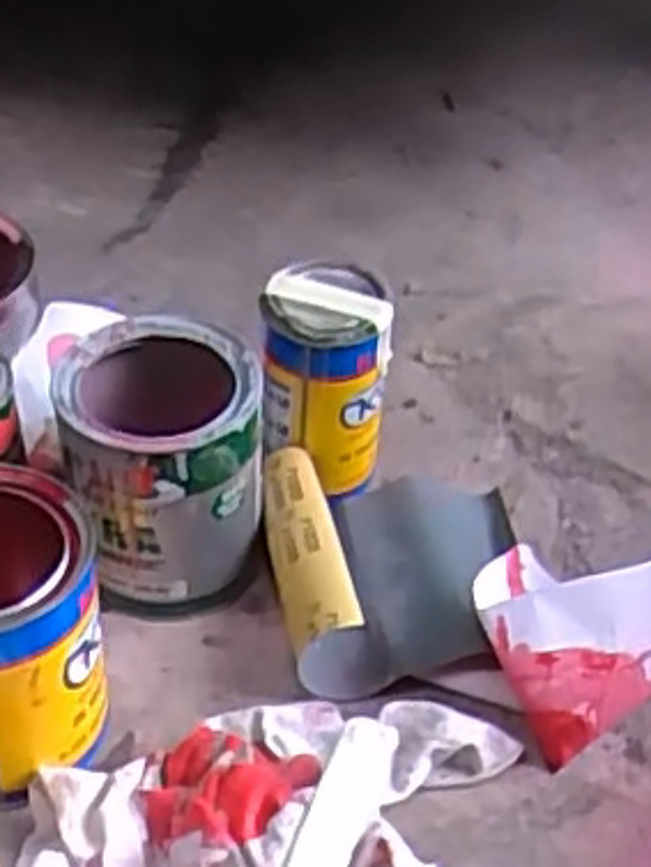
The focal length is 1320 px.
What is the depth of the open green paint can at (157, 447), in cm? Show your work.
Opposite edges: (155, 316), (155, 613)
Physical size ≈ 16.0 cm
Size in pixels = 613 − 316 = 297 px
Depth = focal length × physical size / size in pixels = 1320 × 16.0 / 297 = 71.1 cm
